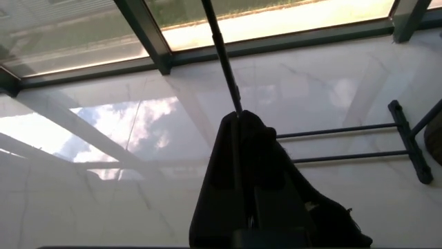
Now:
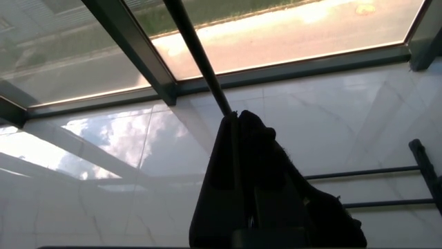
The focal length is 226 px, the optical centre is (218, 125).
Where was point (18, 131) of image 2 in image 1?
[11, 100]
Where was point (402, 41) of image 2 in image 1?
[387, 15]
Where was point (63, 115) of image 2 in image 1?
[58, 84]
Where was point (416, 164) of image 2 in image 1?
[393, 121]
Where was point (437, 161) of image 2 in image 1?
[413, 119]
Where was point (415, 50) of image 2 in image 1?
[397, 24]
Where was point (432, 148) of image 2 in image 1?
[409, 108]
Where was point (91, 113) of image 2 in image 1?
[87, 82]
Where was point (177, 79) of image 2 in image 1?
[172, 49]
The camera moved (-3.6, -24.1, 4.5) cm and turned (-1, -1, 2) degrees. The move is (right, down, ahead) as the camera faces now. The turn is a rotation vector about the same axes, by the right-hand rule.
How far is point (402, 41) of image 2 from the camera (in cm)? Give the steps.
In image 1: (387, 15)
Lens distortion: small
Without the rotation = (387, 15) rotated by (1, 1, -2) degrees = (391, 3)
Disparity in y = 3 − 41 = -38 px
Pixels from centre = 3 − 125 = -122 px
Depth = (focal length × move down − pixels from centre × move ahead) / disparity = (226 × (-24.1) − (-122) × 4.5) / (-38) = (-5446.6 − (-549)) / (-38) = -4897.6 / (-38) = 128.9 cm
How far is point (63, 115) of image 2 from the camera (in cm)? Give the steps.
In image 1: (58, 84)
Lens distortion: small
Without the rotation = (58, 84) rotated by (1, 1, -2) degrees = (62, 86)
Disparity in y = 86 − 115 = -29 px
Pixels from centre = 86 − 125 = -39 px
Depth = (focal length × move down − pixels from centre × move ahead) / disparity = (226 × (-24.1) − (-39) × 4.5) / (-29) = (-5446.6 − (-175.5)) / (-29) = -5271.1 / (-29) = 181.8 cm
